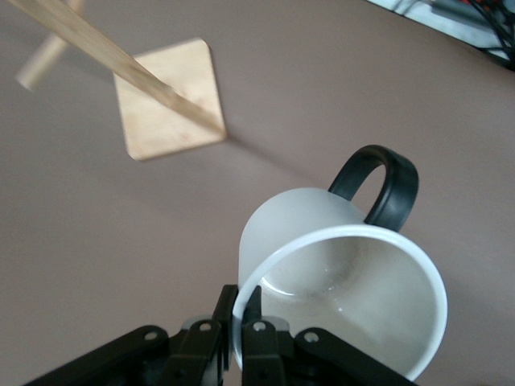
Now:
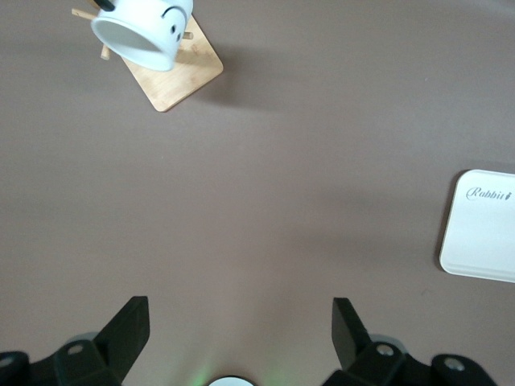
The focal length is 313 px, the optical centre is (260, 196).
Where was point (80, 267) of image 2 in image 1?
out of view
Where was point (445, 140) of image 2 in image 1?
[476, 335]
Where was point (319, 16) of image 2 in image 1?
[362, 119]
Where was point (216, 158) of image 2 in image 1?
[175, 238]
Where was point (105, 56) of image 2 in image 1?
[26, 85]
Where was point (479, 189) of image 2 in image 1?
out of view
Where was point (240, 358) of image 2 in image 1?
out of view
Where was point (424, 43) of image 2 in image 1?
[486, 199]
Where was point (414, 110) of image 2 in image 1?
[446, 279]
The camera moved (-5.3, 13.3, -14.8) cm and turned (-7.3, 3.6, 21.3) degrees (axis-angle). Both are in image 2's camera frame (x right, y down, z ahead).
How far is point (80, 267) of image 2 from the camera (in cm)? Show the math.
In image 1: out of view, so can't triangulate
Depth: about 69.4 cm
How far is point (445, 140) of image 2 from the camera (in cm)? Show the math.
In image 1: (476, 335)
Lens distortion: small
Corrected for the turn = (476, 335) rotated by (7.3, -3.6, -21.3) degrees = (468, 209)
Shift in y = 209 - 140 = 69 px
Pixels from centre = 209 - 196 = 13 px
Depth = (focal length * move down - pixels from centre * move ahead) / shift = (313 * 13.3 - 13 * (-14.8)) / 69 = (4162.9 - (-192.4)) / 69 = 4355.3 / 69 = 63.1 cm
